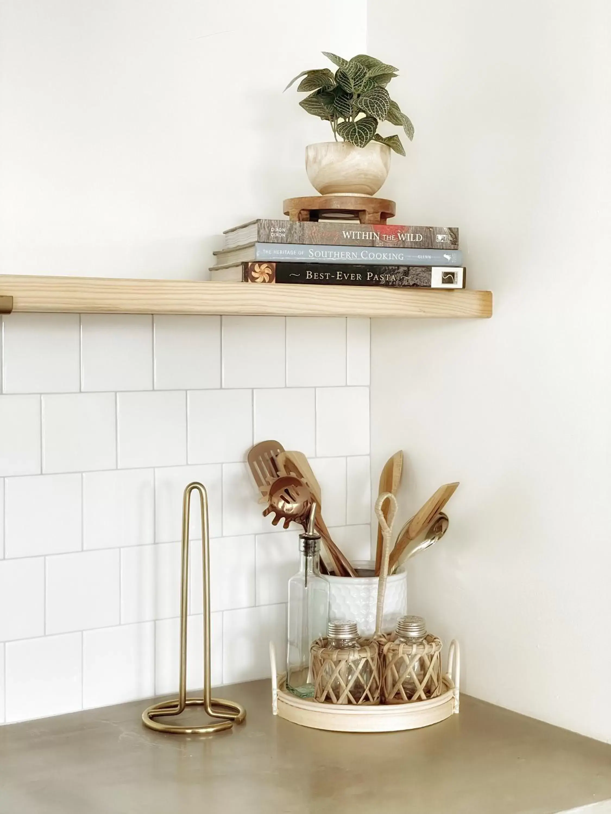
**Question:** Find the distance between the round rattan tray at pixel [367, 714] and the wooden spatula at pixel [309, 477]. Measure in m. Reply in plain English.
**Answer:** roughly 0.36 m

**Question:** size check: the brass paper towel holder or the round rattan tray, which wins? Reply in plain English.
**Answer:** bigger is the brass paper towel holder

